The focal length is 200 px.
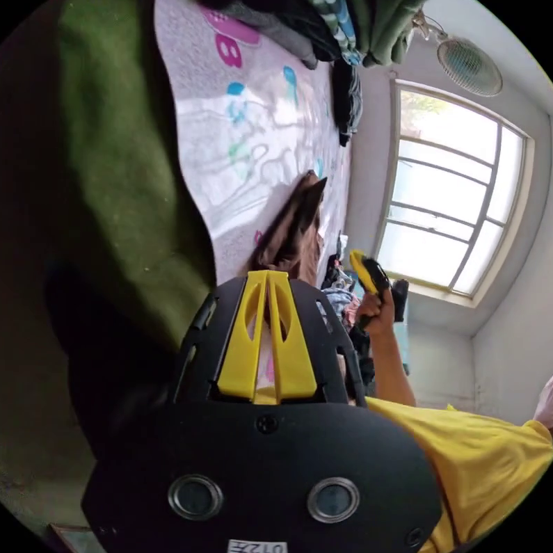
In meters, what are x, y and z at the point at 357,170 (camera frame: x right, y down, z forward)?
(0.930, -1.191, 1.928)

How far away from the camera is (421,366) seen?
2325 mm

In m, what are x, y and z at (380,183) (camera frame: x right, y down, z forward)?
(1.214, -1.049, 1.935)

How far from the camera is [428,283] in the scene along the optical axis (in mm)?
2605

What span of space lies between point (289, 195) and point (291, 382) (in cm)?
37.9

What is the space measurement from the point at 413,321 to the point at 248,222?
3.72 metres

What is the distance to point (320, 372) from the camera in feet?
0.22

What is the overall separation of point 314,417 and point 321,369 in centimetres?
2.2

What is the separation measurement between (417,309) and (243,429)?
3.62m

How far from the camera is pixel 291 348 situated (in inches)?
2.99

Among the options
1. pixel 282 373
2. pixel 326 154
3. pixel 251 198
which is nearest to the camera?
pixel 282 373

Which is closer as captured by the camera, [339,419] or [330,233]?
[339,419]

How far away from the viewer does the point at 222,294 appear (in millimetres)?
99

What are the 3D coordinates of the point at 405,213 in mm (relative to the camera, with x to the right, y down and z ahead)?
(1704, -806, 2182)

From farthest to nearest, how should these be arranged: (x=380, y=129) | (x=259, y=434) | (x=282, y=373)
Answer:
(x=380, y=129) → (x=282, y=373) → (x=259, y=434)

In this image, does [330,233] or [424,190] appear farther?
[424,190]

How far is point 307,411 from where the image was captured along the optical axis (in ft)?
0.17

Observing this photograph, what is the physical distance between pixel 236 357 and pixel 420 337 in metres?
3.69

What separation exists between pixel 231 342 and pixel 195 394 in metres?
0.03

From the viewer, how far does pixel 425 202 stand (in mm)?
1952

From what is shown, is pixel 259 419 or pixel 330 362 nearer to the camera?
pixel 259 419

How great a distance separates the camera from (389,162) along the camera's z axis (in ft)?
5.67

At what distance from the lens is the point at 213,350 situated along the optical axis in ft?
0.24
